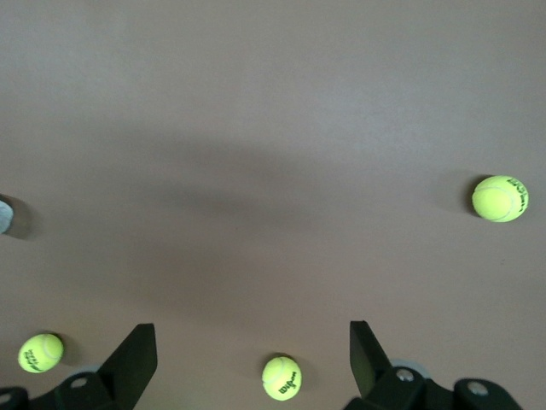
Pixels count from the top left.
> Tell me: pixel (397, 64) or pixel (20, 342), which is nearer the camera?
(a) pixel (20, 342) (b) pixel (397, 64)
(b) pixel (397, 64)
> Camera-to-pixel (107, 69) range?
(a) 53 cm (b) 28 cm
(a) 53 cm
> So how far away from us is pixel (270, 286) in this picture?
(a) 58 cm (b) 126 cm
(a) 58 cm
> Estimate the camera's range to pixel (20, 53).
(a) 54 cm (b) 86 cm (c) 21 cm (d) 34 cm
(a) 54 cm
